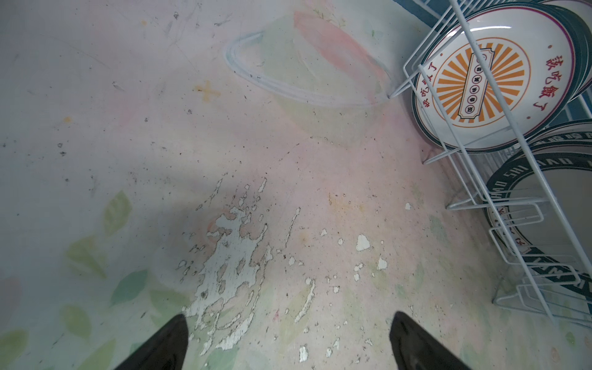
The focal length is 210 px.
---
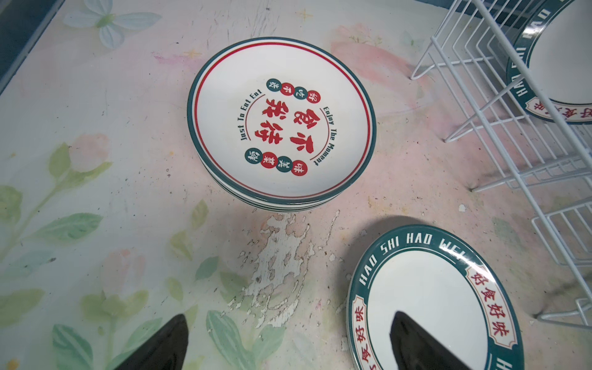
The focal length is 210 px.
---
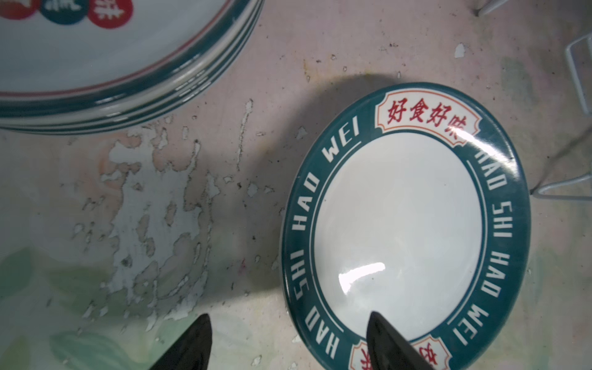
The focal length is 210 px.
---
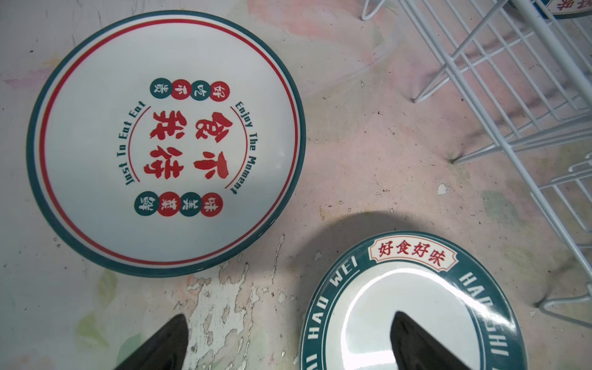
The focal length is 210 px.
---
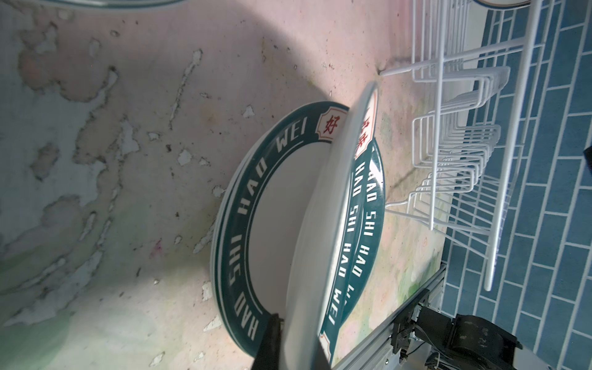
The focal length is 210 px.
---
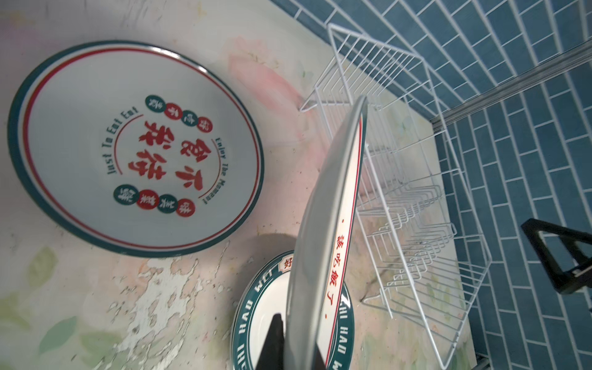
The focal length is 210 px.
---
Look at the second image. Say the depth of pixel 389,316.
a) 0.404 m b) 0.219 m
b)
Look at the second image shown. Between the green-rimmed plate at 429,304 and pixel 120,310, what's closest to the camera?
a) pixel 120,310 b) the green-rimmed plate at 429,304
a)
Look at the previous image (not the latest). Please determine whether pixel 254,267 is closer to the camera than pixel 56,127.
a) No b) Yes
a)
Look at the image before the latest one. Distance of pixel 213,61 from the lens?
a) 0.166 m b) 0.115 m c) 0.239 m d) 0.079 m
b)
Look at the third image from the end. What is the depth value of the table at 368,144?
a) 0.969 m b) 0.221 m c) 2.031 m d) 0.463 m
b)
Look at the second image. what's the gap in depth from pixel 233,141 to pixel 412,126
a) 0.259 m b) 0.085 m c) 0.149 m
b)
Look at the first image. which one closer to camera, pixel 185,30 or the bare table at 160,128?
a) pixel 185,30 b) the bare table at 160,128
b)
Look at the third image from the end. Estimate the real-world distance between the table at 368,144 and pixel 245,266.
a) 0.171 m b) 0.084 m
a)
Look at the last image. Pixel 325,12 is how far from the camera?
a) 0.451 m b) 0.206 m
a)
